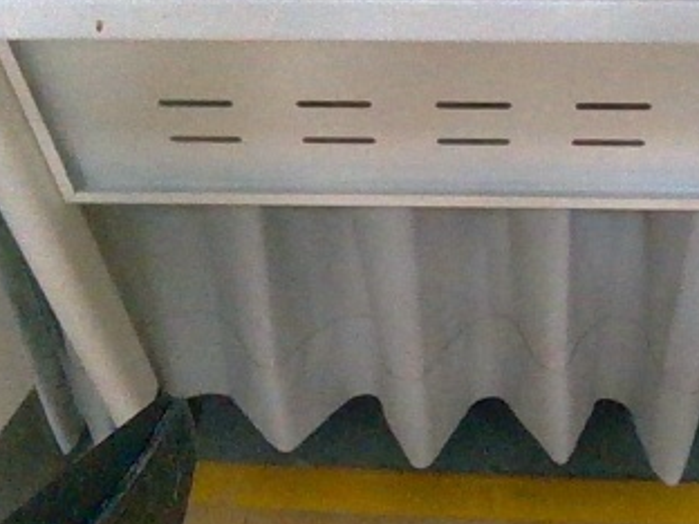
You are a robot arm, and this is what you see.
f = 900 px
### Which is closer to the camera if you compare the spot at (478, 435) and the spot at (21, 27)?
Pretty sure it's the spot at (21, 27).

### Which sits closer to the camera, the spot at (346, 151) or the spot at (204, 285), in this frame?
The spot at (346, 151) is nearer the lens.

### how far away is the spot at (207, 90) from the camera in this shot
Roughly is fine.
I'd say 570 mm.

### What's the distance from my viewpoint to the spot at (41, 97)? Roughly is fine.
Around 583 mm.

